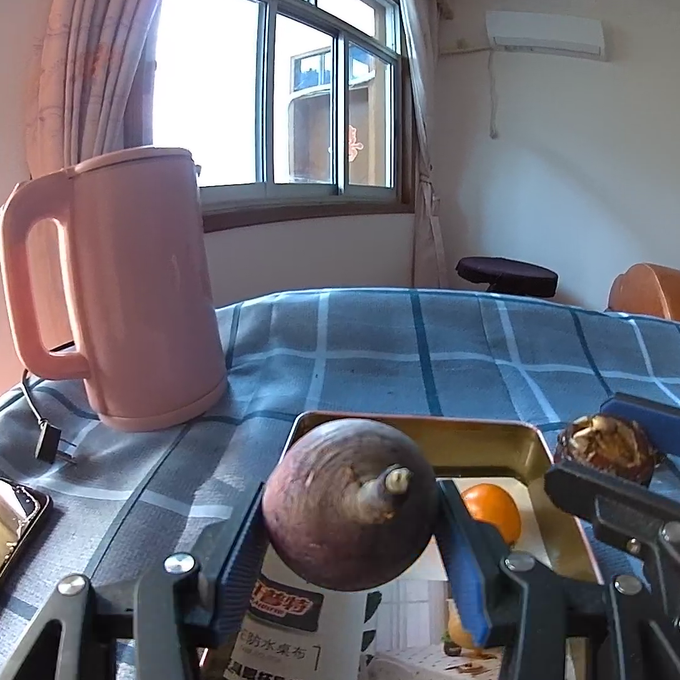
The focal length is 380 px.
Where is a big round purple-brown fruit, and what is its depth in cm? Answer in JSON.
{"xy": [349, 504], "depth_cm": 8.8}
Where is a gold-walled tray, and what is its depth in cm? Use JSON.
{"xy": [460, 430], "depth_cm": 22.6}
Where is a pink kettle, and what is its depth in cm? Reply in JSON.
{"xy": [123, 290], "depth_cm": 24.7}
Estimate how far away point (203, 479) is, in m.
0.24
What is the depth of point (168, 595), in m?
0.06
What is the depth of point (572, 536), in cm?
14.9
